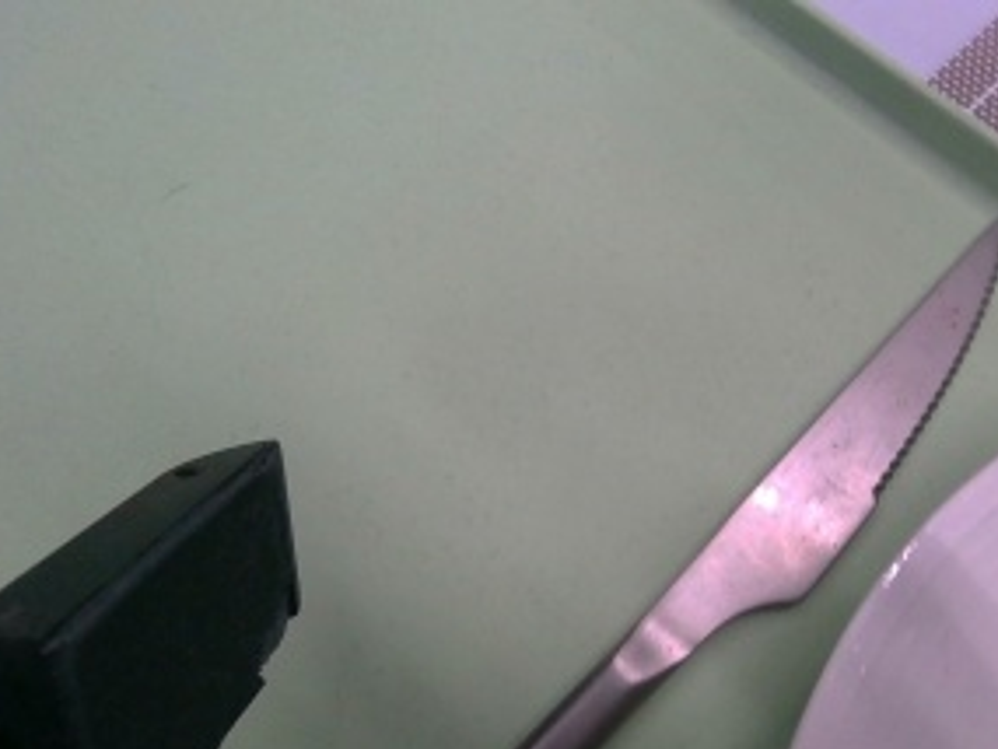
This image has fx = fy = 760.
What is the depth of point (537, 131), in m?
0.190
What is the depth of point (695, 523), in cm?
15.9
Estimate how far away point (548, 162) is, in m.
0.187
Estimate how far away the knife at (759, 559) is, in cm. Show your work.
Actual size ≈ 2.1 cm
Opposite edges: (721, 525), (802, 598)
Size in the image = sqrt((802 - 721)^2 + (598 - 525)^2) = 109 px
Distance = focal length * actual size / size in the image = 760 * 2.1 / 109 = 14.6 cm
